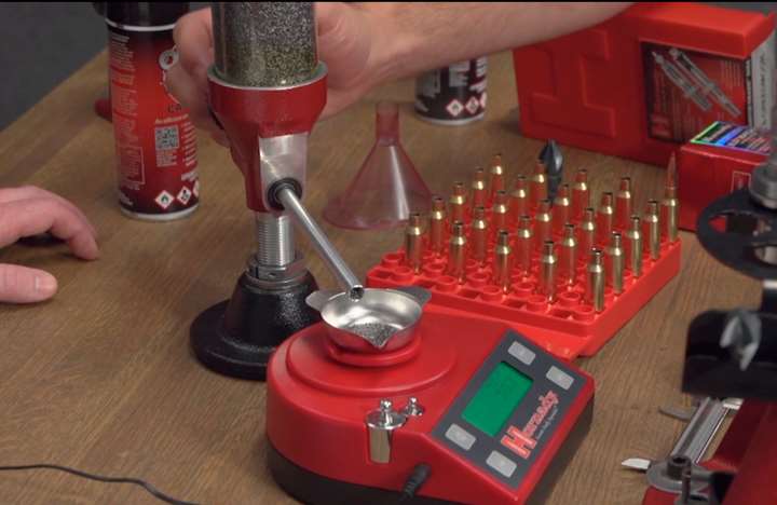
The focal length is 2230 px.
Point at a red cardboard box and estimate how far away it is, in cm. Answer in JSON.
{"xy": [717, 166], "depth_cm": 153.7}
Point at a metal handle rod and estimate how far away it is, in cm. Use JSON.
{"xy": [321, 243], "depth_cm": 128.4}
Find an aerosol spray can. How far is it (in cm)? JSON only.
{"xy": [452, 93], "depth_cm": 171.8}
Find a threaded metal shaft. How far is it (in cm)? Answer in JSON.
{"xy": [274, 240], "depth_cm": 136.8}
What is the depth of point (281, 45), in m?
1.27
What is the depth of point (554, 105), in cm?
169.1
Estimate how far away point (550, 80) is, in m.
1.69
